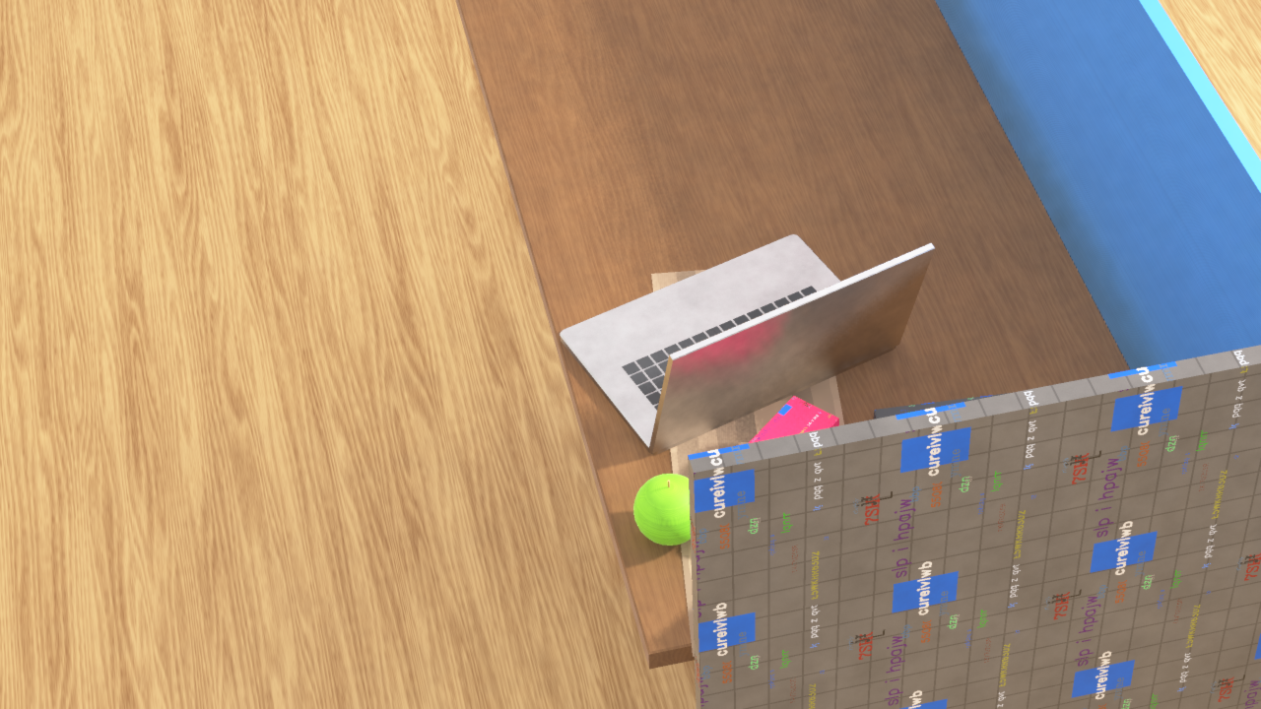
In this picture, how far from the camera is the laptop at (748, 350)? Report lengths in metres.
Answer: It's about 2.64 metres away.
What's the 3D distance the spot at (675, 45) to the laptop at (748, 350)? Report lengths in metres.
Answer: Looks like 0.77 metres.
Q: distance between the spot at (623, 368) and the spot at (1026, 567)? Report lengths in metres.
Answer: Estimated: 0.83 metres.
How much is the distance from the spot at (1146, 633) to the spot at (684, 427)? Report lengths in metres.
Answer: I get 0.68 metres.
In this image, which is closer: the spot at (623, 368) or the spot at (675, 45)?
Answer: The spot at (623, 368).
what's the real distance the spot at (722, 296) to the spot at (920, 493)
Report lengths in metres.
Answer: Roughly 0.94 metres in a straight line.
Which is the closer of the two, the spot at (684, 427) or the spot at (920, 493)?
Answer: The spot at (920, 493) sits closer.
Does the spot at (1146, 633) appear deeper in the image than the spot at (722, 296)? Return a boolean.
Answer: false
